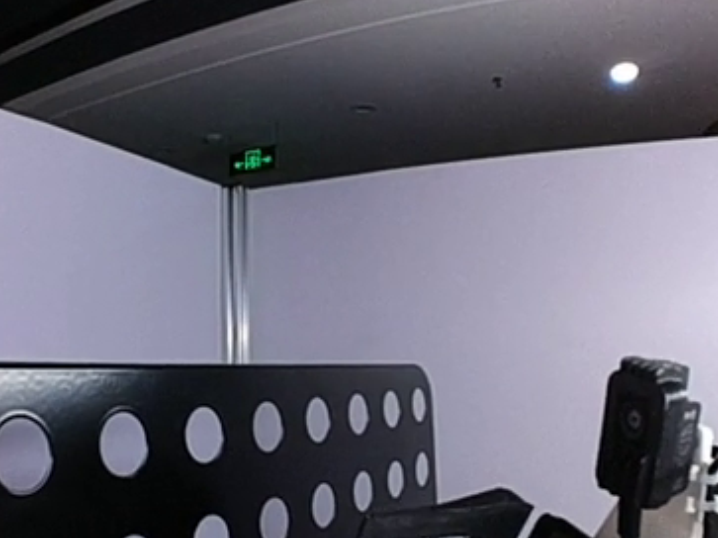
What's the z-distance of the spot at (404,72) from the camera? About 120.7 in.
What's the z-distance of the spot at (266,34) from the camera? About 109.4 in.
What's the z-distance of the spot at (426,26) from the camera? About 105.0 in.
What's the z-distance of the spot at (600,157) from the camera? About 30.5 in.
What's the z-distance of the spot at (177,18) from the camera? About 108.9 in.
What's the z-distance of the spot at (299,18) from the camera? About 105.1 in.
